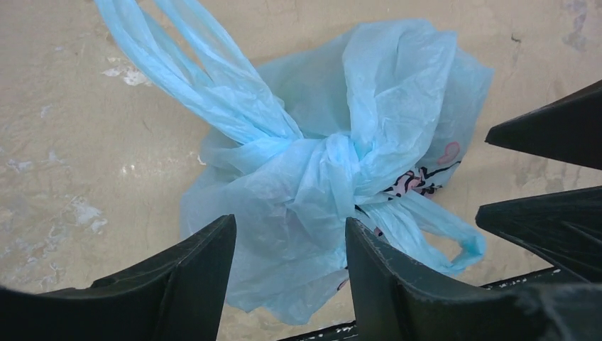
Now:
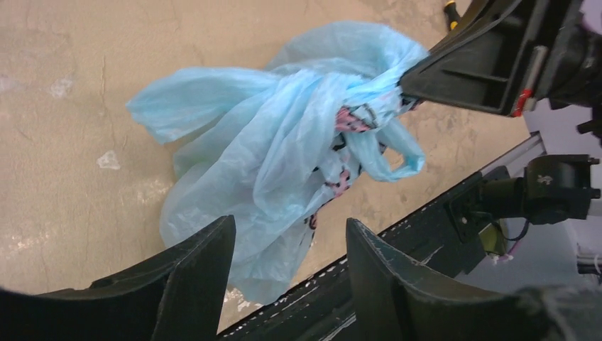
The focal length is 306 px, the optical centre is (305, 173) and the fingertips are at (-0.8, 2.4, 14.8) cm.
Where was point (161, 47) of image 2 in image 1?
[275, 42]
